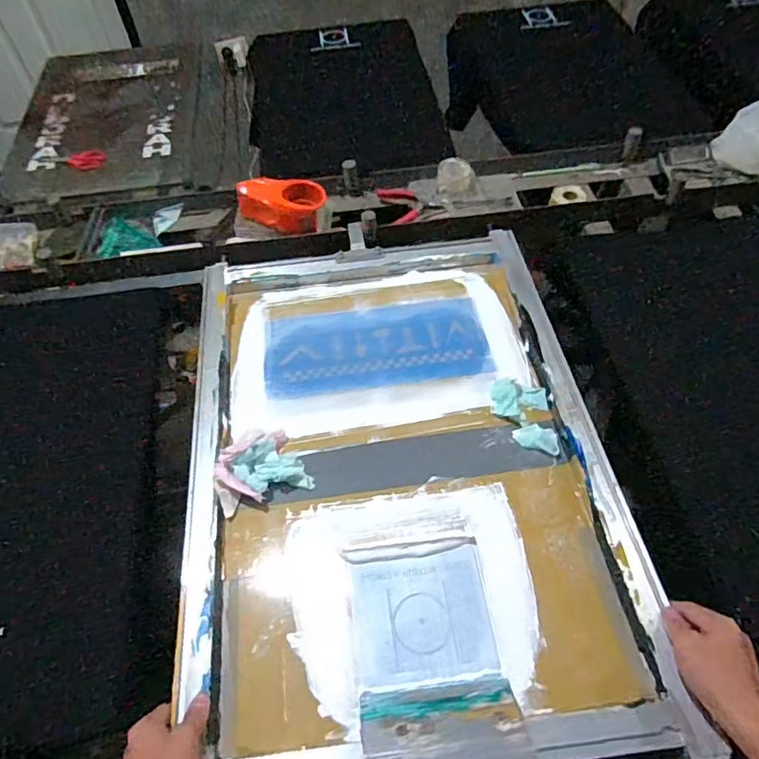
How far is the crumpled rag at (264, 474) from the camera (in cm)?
70.3
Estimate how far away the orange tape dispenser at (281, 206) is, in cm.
96.1
